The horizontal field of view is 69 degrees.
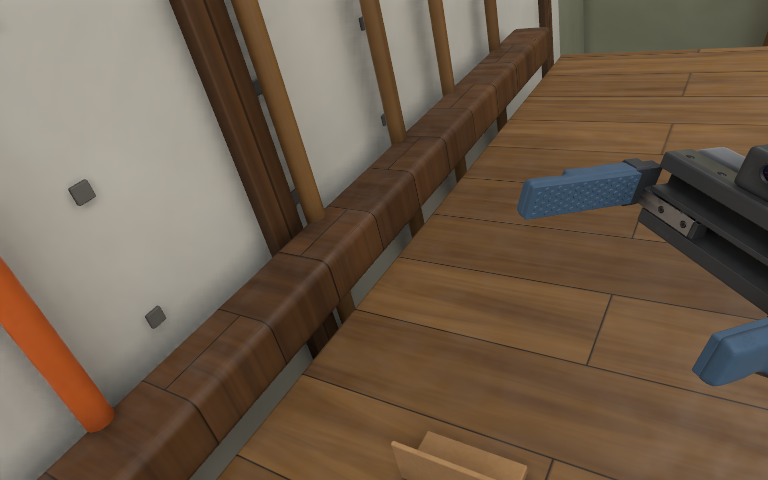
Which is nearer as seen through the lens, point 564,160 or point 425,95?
point 564,160

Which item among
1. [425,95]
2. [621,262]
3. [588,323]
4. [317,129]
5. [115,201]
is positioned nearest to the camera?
[115,201]

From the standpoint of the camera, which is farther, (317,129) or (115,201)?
(317,129)

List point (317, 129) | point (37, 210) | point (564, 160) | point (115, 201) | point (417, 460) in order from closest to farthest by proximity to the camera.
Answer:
1. point (417, 460)
2. point (37, 210)
3. point (115, 201)
4. point (317, 129)
5. point (564, 160)

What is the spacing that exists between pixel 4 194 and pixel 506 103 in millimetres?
1097

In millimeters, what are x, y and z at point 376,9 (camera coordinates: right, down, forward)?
(-14, -417, 1005)

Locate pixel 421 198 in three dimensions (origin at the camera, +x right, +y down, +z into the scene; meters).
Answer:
(0.072, -0.080, 1.069)

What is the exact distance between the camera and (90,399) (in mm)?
635

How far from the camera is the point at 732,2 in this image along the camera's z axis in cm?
247.7

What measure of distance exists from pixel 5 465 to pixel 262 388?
296mm

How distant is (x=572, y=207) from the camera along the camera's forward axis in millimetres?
306

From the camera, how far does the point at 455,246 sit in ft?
3.147

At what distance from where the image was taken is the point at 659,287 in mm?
777

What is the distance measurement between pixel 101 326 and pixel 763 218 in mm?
703

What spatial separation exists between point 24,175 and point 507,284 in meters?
0.644

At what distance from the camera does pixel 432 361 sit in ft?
2.472

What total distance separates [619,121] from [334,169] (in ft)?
2.089

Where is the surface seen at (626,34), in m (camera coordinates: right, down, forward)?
(1.207, -1.023, 2.768)

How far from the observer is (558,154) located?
114.7 centimetres

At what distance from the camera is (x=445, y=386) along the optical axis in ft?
2.341

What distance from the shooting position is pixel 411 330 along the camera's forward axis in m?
0.812

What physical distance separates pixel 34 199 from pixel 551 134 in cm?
99.1

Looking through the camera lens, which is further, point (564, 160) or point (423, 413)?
point (564, 160)
